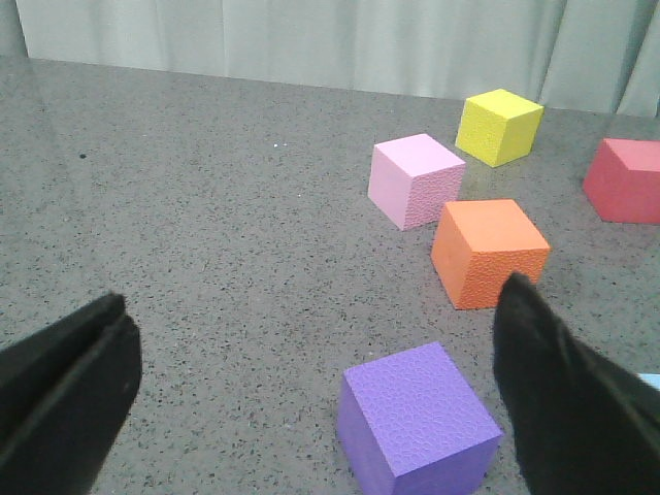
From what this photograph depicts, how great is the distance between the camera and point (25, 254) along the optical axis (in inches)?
16.27

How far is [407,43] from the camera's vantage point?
68.6cm

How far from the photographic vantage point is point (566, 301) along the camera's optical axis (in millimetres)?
406

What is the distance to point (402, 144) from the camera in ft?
1.56

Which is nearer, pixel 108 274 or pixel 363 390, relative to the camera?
pixel 363 390

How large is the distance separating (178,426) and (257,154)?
0.33m

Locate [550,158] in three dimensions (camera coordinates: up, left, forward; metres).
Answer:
(0.078, -0.257, 0.597)

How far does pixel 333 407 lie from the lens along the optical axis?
31.8 cm

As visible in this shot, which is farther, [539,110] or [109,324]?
[539,110]

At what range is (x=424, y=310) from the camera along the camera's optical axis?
0.39 m

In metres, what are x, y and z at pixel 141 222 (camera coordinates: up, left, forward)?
(0.002, 0.170, 0.456)

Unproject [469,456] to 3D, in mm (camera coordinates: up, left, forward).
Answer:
(-112, -67, 246)

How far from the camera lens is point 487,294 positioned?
0.38 metres

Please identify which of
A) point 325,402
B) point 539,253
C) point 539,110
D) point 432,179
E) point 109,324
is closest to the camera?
point 109,324

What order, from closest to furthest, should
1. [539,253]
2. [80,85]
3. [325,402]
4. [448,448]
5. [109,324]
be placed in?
1. [109,324]
2. [448,448]
3. [325,402]
4. [539,253]
5. [80,85]

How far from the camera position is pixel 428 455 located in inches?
9.29

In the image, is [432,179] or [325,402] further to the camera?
[432,179]

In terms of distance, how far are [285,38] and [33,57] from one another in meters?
0.38

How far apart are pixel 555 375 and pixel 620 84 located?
0.73 m

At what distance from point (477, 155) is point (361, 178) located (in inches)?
5.80

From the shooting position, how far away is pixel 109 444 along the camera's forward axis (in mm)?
87

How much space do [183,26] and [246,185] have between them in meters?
0.32

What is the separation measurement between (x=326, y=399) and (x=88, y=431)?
0.26 meters
